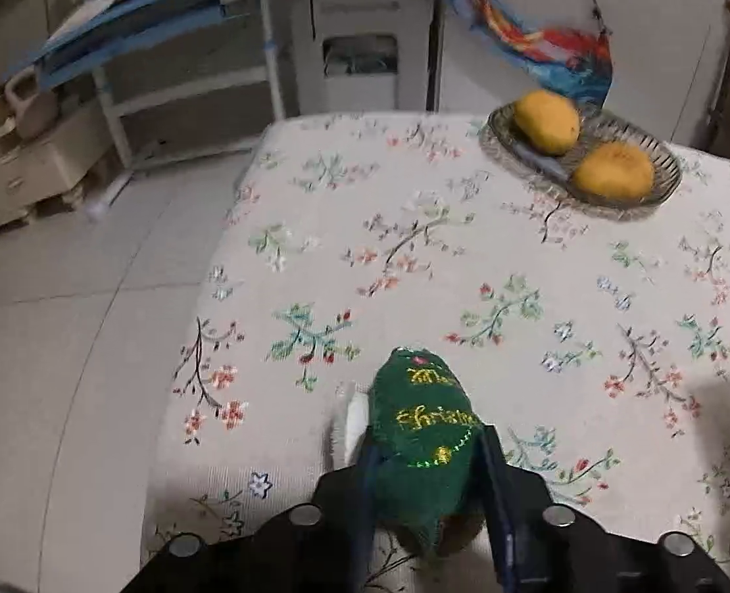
Q: What depth would a depth sensor at the camera report for the spot at (178,473) (centimeters)? Tell me briefly.
A: Roughly 13.1 cm from the viewpoint.
Q: Estimate the distance that separates the spot at (236,408) and the spot at (702,187). Answer in centimeters. Tell me briefly.
A: My estimate is 37.4 cm.
Q: Determine the distance from the spot at (329,152) to the spot at (183,427). Answer in centimeters. Tell me briefly.
A: approx 19.8 cm
Q: I'd like the distance from the camera to the spot at (192,293). Answer in centimeters. Tell me briefly.
A: Roughly 81.1 cm.
Q: distance from the spot at (559,580) to the spot at (192,293) (centimeters)? Tell me briefly.
A: About 86.2 cm apart.
Q: The spot at (702,187) is how far from the camera (centimeters)? Tell me briefly.
A: Estimated at 24.6 cm.
Q: I need to know: is the spot at (559,580) nearer the camera than the spot at (236,408) is? (Y/N)
A: Y
Q: Next: the spot at (329,152) or the spot at (183,427), which is closer to the camera? Tell me briefly.
A: The spot at (183,427) is nearer the lens.
